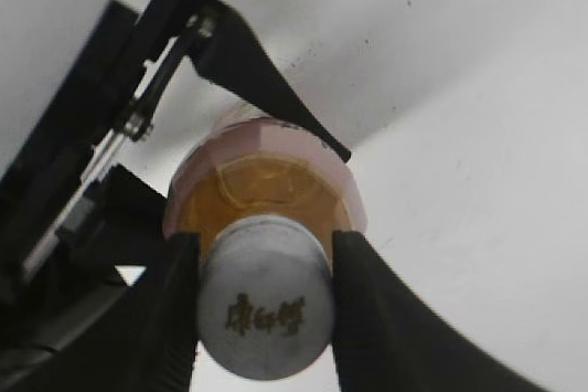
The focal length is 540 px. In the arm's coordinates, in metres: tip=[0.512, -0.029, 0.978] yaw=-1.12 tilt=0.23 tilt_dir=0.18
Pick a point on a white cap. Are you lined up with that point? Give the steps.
White cap: pixel (265, 296)
Where the gripper would land: (267, 273)
Error right in the image ≈ -0.002 m
Error up in the image ≈ 0.002 m
Image right, in the arm's axes = (cos(yaw), sin(yaw)) = (cos(-1.12), sin(-1.12)) = (0.436, -0.900)
Image up, in the arm's axes = (-sin(yaw), cos(yaw)) = (0.900, 0.436)
Move = error right * image right + error up * image up = -0.002 * (0.436, -0.900) + 0.002 * (0.900, 0.436) = (0.001, 0.003) m
New position = tip + move = (0.512, -0.029) + (0.001, 0.003) = (0.513, -0.026) m
Length of the move = sqrt(0.001^2 + 0.003^2) = 0.003 m
Lined up (within 0.02 m)? 0.003 < 0.02, so yes
